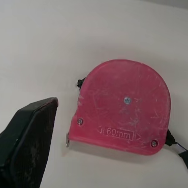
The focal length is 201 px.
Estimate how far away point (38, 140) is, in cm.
7.1
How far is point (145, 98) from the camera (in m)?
0.125
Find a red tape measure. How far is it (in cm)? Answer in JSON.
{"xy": [122, 106], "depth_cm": 12.4}
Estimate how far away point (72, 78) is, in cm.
14.2
